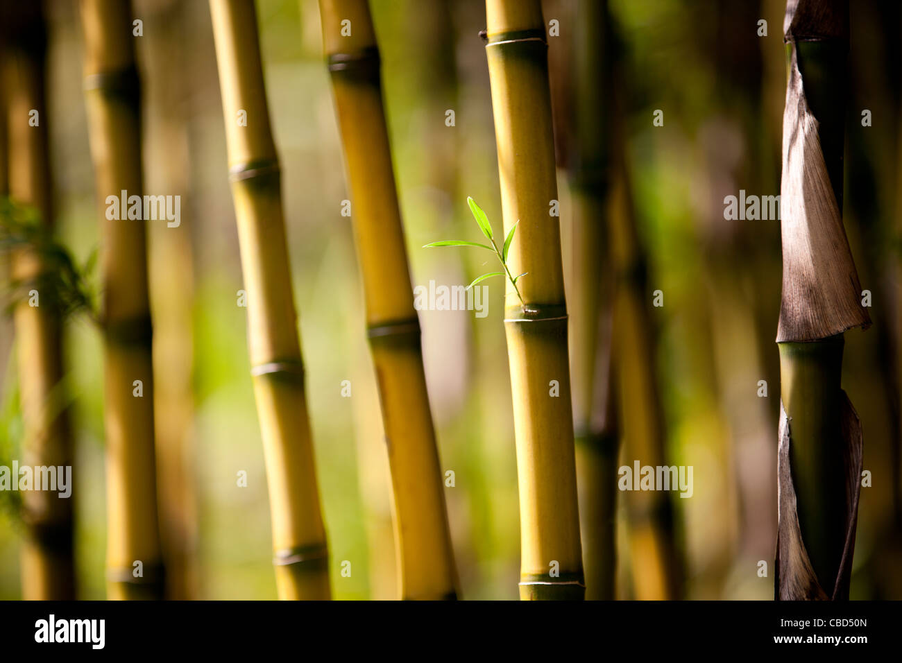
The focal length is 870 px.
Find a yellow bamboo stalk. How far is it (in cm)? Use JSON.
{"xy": [641, 402], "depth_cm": 67.8}
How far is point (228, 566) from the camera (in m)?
0.72
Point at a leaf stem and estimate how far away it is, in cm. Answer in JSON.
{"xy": [508, 272], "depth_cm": 54.1}
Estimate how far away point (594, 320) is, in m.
0.66
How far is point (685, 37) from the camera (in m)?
0.71
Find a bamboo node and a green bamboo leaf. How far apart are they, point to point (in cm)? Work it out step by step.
Bamboo node: pixel (535, 313), depth ≈ 55.5 cm
Green bamboo leaf: pixel (456, 243), depth ≈ 57.0 cm
Offset across the image ≈ 6.9 cm
Depth offset = 57.0 - 55.5 = 1.5 cm
Straight-line distance = sqrt(offset across the image^2 + depth offset^2) = sqrt(6.9^2 + 1.5^2) = 7.1 cm
